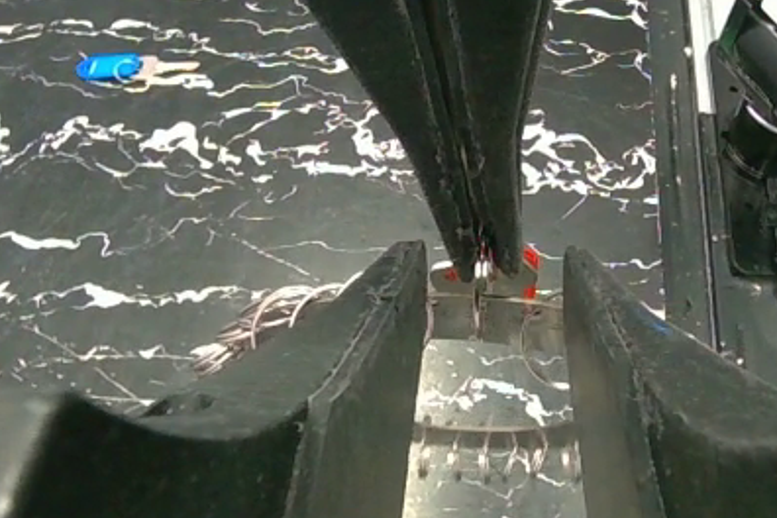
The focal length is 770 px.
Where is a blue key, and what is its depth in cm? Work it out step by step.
Location: (120, 65)
Endpoints: (77, 67), (140, 67)
Size in pixels = 140 - 77 = 63 px
True size ≈ 5.1 cm
Distance from the camera = focal length × true size / size in pixels = 770 × 5.1 / 63 = 62.3 cm
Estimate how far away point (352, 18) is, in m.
0.115
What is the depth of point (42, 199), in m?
0.530
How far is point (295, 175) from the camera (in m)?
0.540
